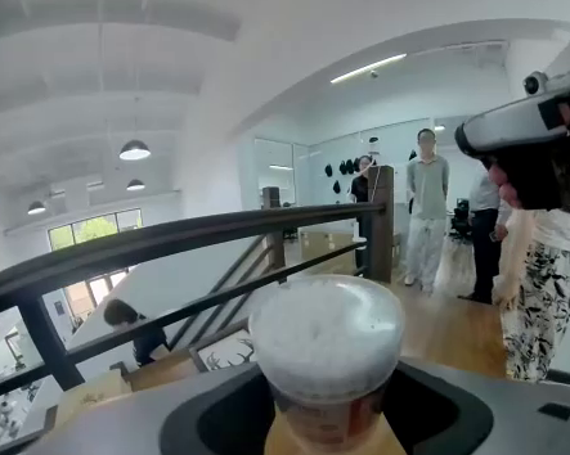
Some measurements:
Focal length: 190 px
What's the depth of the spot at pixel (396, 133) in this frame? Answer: 110.1 in
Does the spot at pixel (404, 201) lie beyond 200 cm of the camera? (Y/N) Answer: Y
